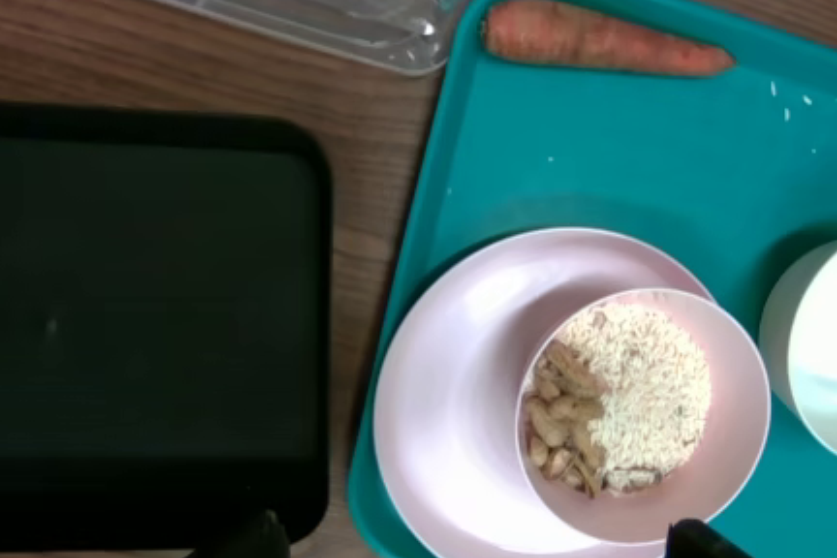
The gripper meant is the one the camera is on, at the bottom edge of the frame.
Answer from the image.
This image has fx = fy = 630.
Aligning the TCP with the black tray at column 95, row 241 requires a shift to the left.
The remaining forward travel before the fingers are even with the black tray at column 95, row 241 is 20.3cm.
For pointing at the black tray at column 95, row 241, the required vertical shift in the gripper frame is down.
